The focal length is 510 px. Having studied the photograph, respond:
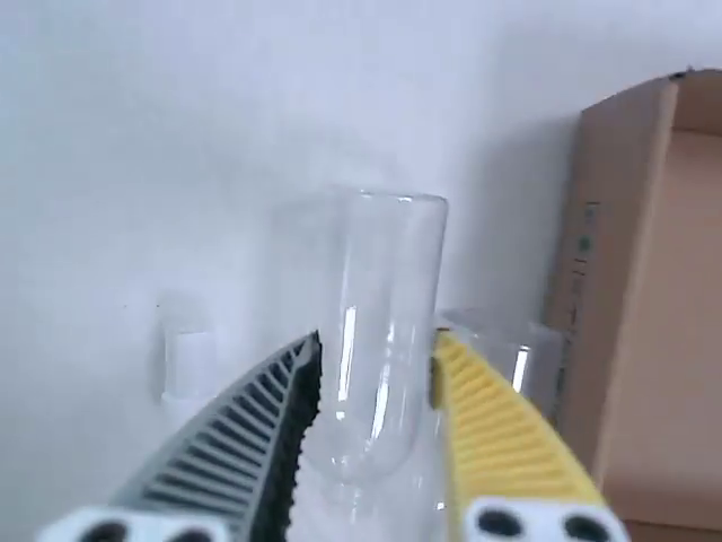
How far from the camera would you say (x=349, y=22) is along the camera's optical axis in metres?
0.181

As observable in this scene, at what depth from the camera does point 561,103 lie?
0.183 meters

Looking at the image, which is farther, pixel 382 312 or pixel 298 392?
pixel 382 312

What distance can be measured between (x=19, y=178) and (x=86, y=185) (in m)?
0.025

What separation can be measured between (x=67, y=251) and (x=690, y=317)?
23.4cm

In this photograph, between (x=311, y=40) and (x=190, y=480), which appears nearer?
(x=190, y=480)

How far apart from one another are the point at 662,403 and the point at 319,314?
13.5 centimetres

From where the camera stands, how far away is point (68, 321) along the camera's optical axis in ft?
0.630

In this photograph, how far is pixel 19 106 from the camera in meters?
0.184

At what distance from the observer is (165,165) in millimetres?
186

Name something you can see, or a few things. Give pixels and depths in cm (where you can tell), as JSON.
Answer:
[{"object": "cardboard box", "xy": [615, 282], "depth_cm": 13.9}, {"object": "clear bottle", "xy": [382, 294]}]

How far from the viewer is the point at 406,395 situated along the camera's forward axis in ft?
0.637

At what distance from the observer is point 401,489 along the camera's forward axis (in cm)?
20.0

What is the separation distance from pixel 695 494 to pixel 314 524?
5.89 inches

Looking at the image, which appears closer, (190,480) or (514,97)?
(190,480)

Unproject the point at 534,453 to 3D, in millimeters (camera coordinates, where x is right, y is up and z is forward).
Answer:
(31, -32, 91)

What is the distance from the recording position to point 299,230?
0.188 meters

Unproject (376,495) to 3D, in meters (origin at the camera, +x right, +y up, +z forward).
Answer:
(0.006, -0.087, 0.201)
